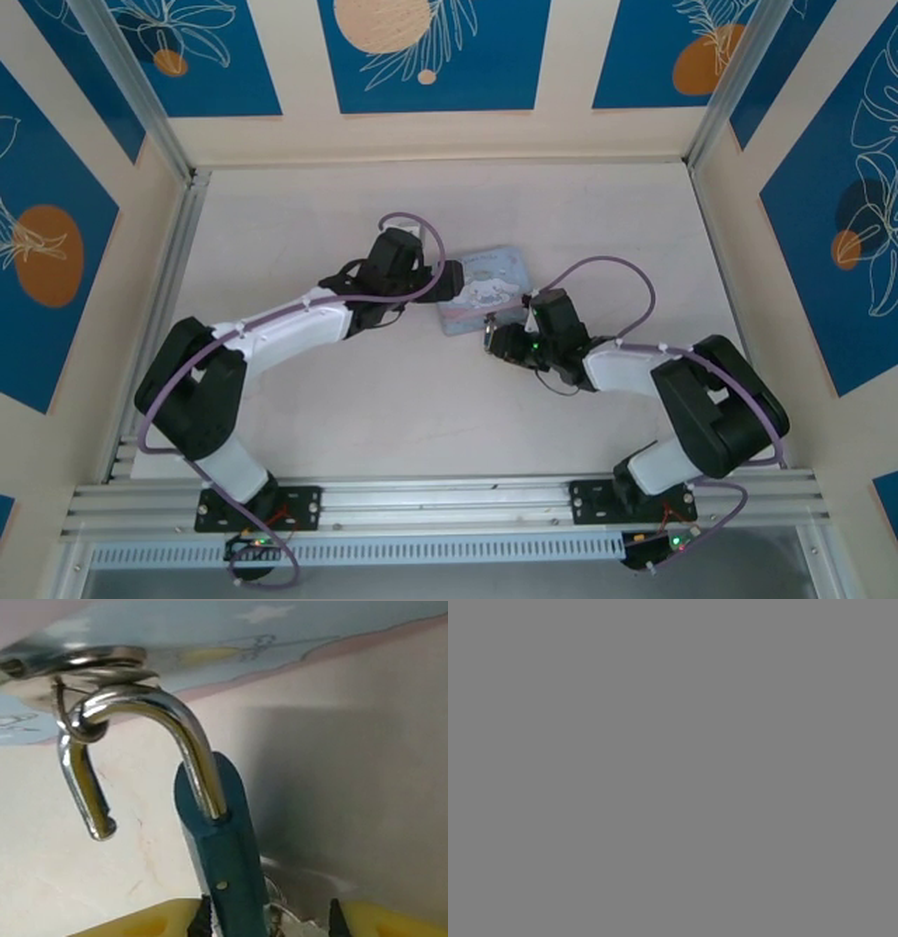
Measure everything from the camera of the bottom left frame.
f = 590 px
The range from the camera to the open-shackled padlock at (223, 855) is 10 centimeters.
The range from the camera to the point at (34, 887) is 17 centimeters.
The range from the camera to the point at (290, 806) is 11 centimeters.
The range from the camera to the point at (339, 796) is 10 centimeters.
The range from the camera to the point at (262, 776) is 12 centimeters.
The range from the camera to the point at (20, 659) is 8 centimeters.
